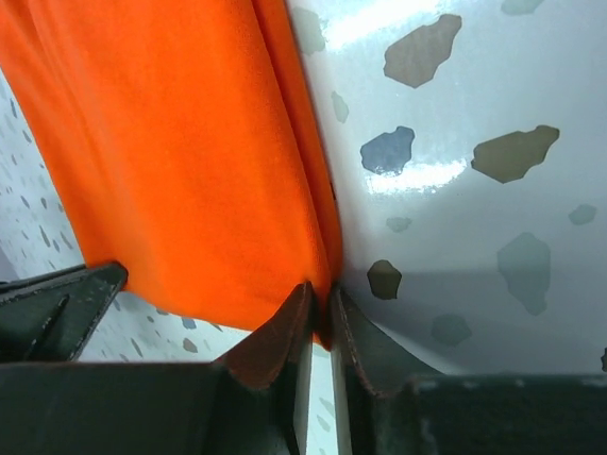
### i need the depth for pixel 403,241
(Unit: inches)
4.7 in

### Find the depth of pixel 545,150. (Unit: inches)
3.3 in

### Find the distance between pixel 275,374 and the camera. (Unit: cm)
7.0 cm

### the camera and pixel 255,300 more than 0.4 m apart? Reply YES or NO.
NO

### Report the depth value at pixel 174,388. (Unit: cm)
3.3 cm

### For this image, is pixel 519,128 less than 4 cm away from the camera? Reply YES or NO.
NO

